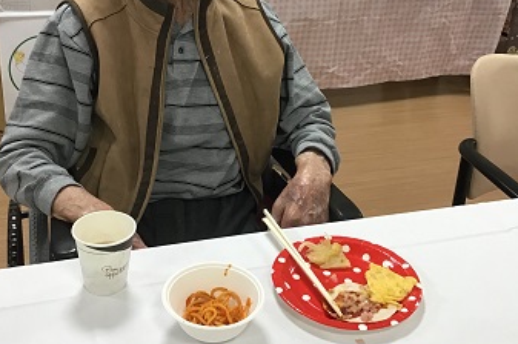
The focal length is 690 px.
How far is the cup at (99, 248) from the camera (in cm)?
82.0
